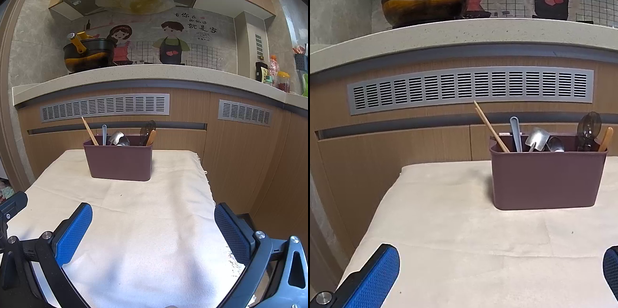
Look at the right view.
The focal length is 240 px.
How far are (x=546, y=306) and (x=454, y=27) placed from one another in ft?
1.605

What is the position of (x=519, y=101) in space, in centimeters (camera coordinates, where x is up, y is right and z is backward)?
(11.5, 11.8, -50.9)

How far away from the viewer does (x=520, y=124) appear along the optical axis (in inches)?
20.93

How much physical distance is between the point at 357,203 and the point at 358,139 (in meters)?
0.199

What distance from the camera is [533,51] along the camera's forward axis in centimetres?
46.5

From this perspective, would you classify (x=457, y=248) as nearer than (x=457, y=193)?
Yes

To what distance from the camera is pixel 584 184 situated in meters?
0.341

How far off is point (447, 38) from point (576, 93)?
0.301 meters

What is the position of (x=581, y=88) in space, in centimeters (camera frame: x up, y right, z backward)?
(15.2, 25.5, -48.0)

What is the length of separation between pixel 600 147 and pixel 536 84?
218 mm

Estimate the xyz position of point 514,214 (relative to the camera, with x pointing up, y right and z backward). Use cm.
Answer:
(-9.5, 7.8, -36.4)

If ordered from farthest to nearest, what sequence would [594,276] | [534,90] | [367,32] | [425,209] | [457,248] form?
1. [367,32]
2. [534,90]
3. [425,209]
4. [457,248]
5. [594,276]

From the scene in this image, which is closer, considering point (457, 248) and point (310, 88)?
point (457, 248)

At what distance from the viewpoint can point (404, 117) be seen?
0.546 meters

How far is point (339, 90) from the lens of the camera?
0.533 m

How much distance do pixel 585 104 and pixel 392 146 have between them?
46.5 cm

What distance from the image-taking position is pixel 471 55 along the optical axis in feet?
1.584

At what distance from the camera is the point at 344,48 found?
469 mm

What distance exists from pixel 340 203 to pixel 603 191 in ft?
2.286

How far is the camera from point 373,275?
0.285 feet

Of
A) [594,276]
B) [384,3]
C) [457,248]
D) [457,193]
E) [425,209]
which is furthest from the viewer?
[384,3]

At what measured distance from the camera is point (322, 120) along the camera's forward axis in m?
0.565

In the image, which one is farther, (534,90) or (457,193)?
(534,90)
